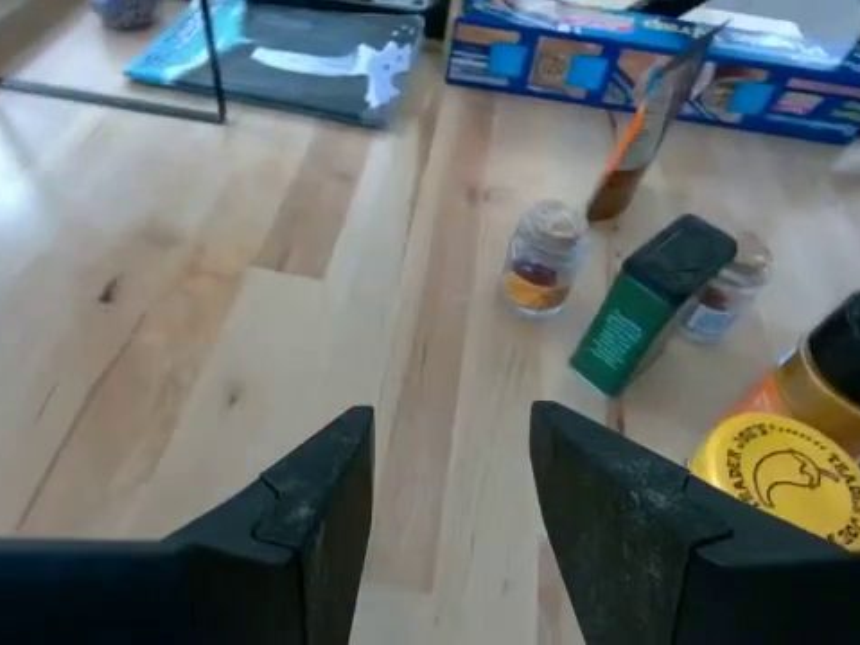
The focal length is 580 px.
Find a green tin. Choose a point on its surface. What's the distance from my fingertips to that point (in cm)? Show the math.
Where the fingertips would meet: at (447, 428), depth ≈ 11.0 cm
Green tin: at (649, 308), depth ≈ 26.0 cm
Forward = object depth - fingertip depth = 26.0 - 11.0 = 15.0 cm
Right of the fingertips ≈ 10.4 cm
Down from the fingertips ≈ -2.7 cm
Total distance = √(forward² + right² + down²) = √(15.0² + 10.4² + (-2.7)²) = 18.5 cm
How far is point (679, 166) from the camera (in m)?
0.450
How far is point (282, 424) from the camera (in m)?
0.284
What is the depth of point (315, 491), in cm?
7.0
